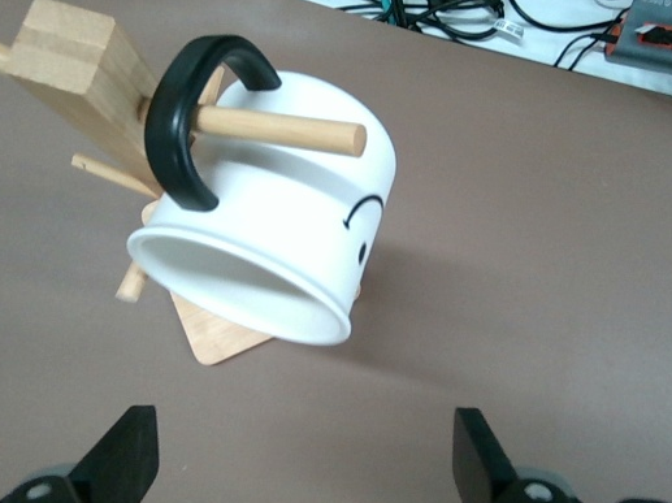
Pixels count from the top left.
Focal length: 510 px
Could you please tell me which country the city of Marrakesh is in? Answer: Morocco
In this image, how far are the gripper's fingertips from the cup at <274, 232>? Answer: 0.070 m
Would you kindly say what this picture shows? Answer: It shows a robot gripper's view of a white mug hanging on a wooden mug rack, with some cables in the background.
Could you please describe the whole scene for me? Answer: A white mug with a black handle and a simple drawn face hangs upside down from a peg on a light wooden mug rack, which stands on a brownish surface. Two black gripper fingers reach in from the bottom of the view. Dark cables and part of a grey device lie on a white surface at the top right.
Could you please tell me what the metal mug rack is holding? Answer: The rack is actually wooden, and it's holding a white mug with a black handle.
